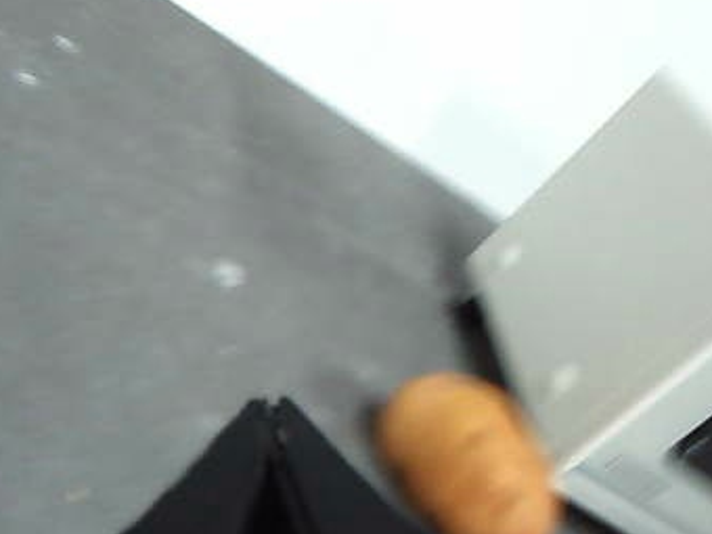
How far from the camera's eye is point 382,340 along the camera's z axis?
549 millimetres

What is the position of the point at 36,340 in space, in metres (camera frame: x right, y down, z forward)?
(-0.119, 0.027, 0.346)

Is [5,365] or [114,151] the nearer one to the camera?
[5,365]

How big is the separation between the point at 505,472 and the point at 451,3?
474 millimetres

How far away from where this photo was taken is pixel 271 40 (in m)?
0.77

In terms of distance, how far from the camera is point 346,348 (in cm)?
51.3

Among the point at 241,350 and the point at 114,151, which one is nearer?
the point at 241,350

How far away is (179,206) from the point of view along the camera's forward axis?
50.2 cm

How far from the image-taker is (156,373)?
383mm

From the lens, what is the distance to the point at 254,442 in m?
0.11

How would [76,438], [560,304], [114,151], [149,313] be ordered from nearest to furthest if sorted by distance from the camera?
[76,438] < [149,313] < [114,151] < [560,304]

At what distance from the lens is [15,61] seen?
0.50 meters

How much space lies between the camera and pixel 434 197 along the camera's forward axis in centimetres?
82.1

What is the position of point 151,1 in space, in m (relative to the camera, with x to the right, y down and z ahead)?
(-0.155, -0.203, 0.709)

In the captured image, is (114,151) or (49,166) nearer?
(49,166)

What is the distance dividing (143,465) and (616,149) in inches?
14.33

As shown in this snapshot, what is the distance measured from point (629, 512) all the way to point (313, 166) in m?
0.31

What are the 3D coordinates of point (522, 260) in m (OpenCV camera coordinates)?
(0.104, -0.004, 0.608)

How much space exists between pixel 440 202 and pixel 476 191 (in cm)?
8.3

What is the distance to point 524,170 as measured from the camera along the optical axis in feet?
2.94

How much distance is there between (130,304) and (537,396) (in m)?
0.24

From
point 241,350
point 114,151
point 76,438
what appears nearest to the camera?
point 76,438

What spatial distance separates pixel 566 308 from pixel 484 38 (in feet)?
1.10
